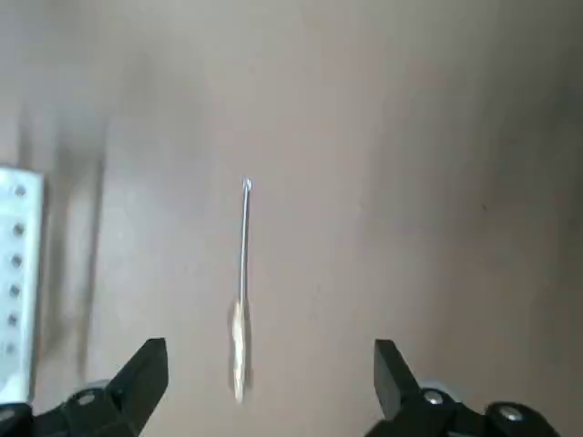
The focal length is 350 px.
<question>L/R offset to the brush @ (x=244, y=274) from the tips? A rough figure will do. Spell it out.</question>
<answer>Thirty-four millimetres to the left</answer>
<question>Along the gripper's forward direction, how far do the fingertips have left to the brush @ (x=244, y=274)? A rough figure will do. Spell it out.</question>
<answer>One hundred fifty-one millimetres</answer>
